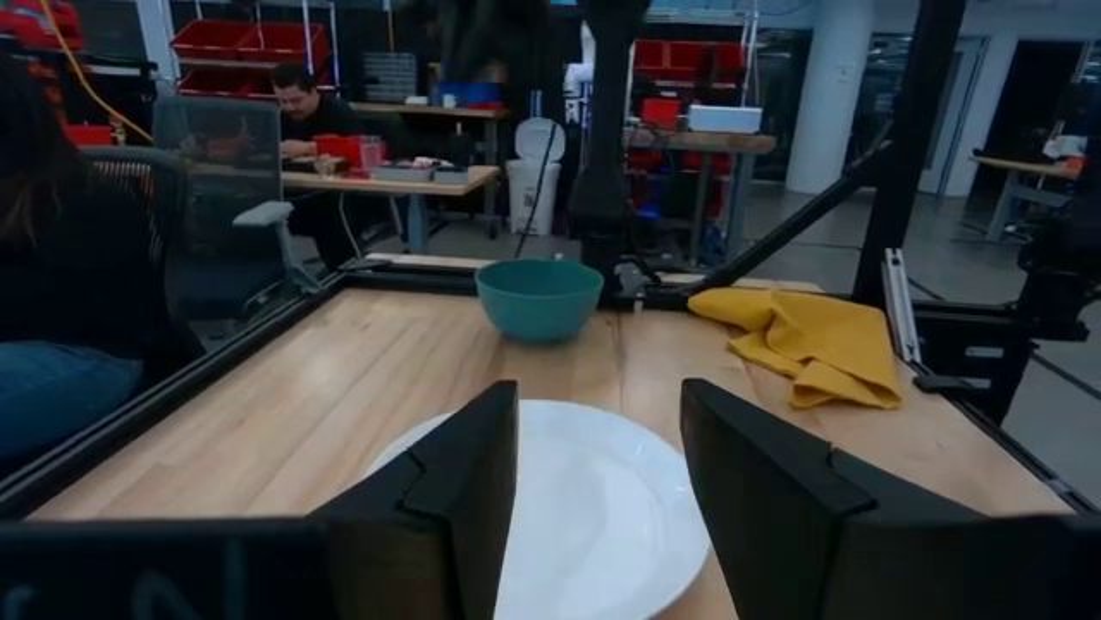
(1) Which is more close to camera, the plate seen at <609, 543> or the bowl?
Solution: plate
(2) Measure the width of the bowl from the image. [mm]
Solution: 135
